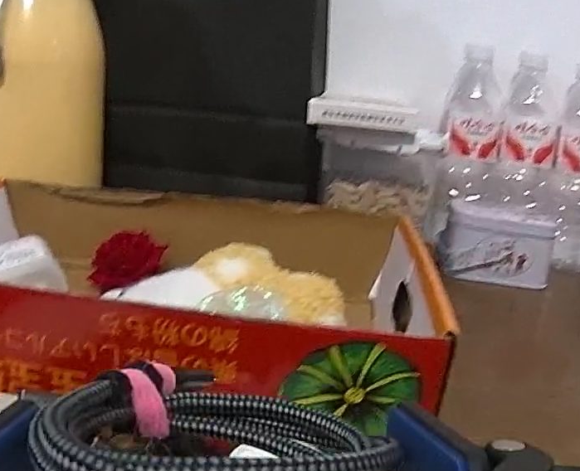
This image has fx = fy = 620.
Looking through the camera, the surface at [406, 371] is about 0.24 metres away.
The direct distance between the surface at [508, 21] and the surface at [313, 195] works out to 0.30 metres.
Between the surface at [90, 233] and the surface at [477, 87], the nearer to the camera turns out to be the surface at [90, 233].
The surface at [508, 21] sits 0.64 metres from the camera.
From where the picture was taken, the surface at [211, 27] is about 0.59 metres away.
